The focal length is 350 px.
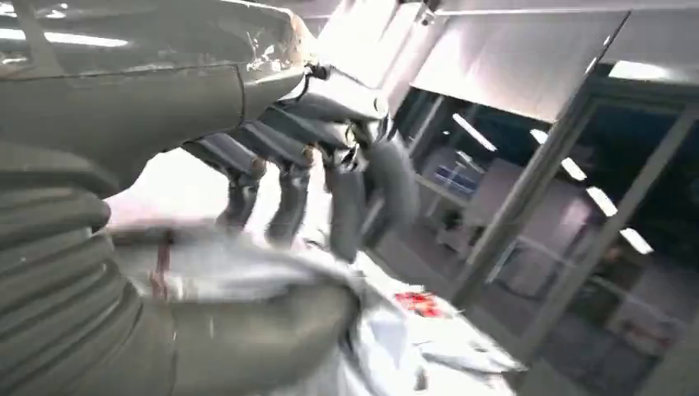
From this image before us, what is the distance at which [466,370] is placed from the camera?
0.599 metres
